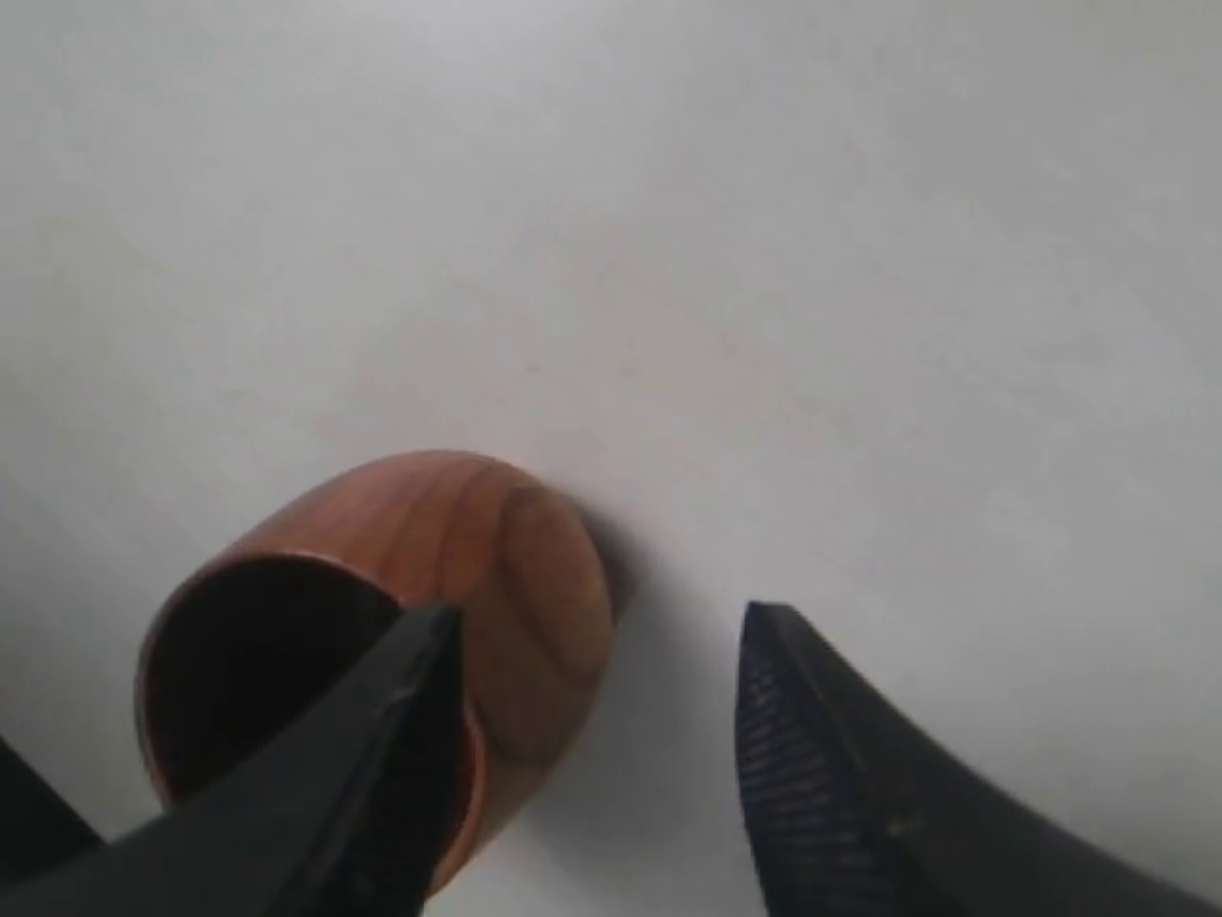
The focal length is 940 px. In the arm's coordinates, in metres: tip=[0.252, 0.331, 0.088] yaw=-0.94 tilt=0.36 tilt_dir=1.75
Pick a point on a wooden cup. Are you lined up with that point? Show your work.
Wooden cup: at (487, 566)
Spot straight below the gripper: (738, 482)
Error right in the picture ~ -0.031 m
Error up in the picture ~ -0.002 m
Picture right, in the arm's axes = (cos(yaw), sin(yaw)) = (cos(-0.94), sin(-0.94)) = (0.590, -0.808)
Picture up, in the arm's axes = (-sin(yaw), cos(yaw)) = (0.808, 0.590)
Move = error right * picture right + error up * picture up = -0.031 * (0.590, -0.808) + (-0.002) * (0.808, 0.590) = (-0.020, 0.024) m
Goal = tip + move = (0.252, 0.331) + (-0.020, 0.024) = (0.232, 0.355) m
Length of the move = sqrt((-0.020)**2 + 0.024**2) = 0.031 m
Lined up (within 0.02 m)? 0.031 >= 0.02, so no
